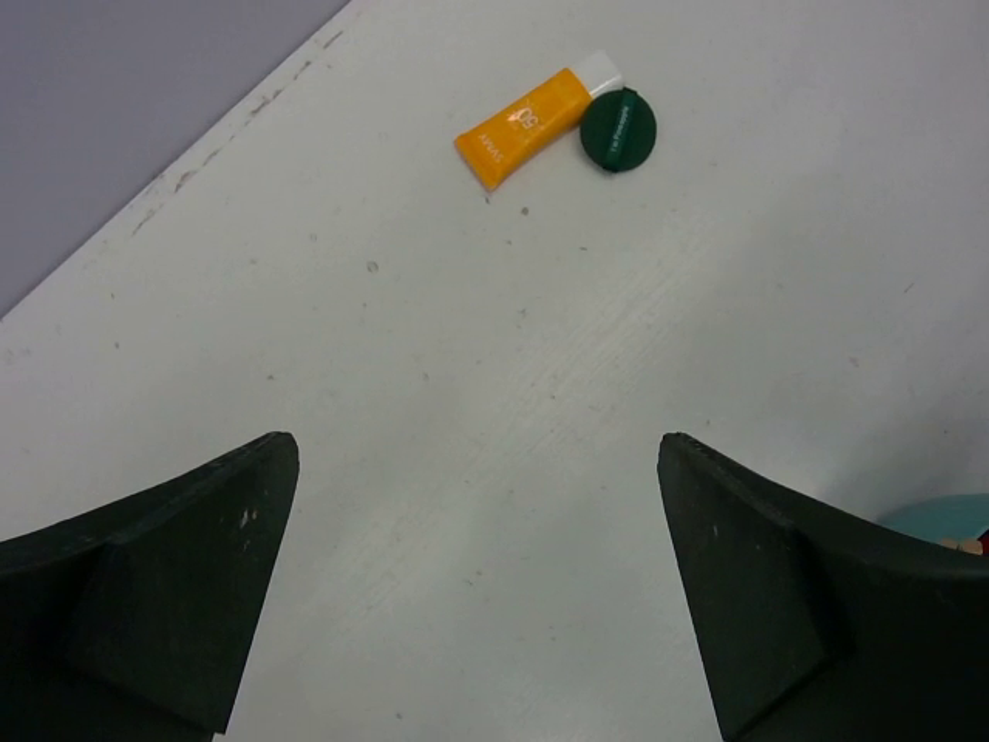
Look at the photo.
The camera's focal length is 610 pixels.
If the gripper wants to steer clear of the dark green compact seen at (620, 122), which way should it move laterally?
left
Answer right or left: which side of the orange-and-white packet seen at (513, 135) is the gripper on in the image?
left
